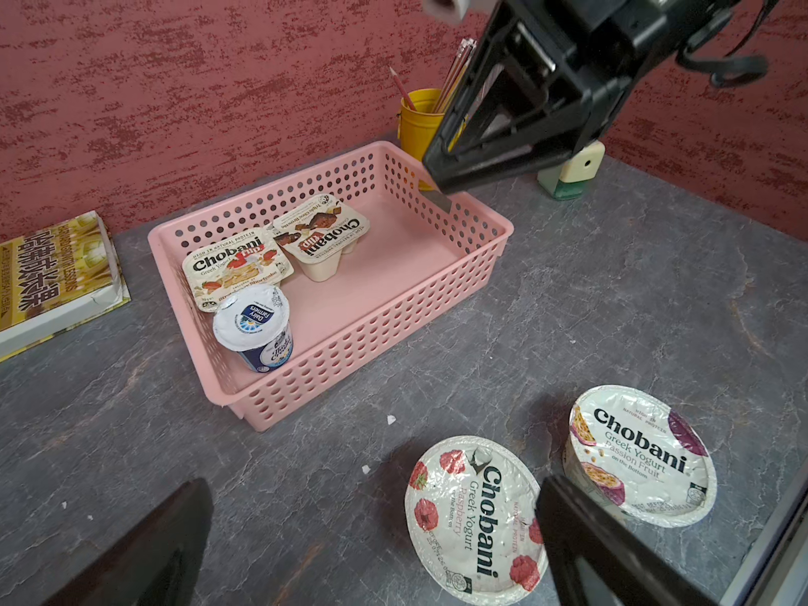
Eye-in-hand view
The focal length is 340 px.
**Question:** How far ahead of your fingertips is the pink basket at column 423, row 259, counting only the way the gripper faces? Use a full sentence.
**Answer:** The pink basket lies ahead of the gripper tips, along the gripper axis, by 14.7 inches.

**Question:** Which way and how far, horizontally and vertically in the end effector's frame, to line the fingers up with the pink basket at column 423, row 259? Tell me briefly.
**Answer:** Shift 2.6 inches right and 3.0 inches down.

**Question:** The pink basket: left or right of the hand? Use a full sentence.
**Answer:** Compared with the jaws, the pink basket is off to the right.

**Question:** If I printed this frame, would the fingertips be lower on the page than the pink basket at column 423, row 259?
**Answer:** Yes.

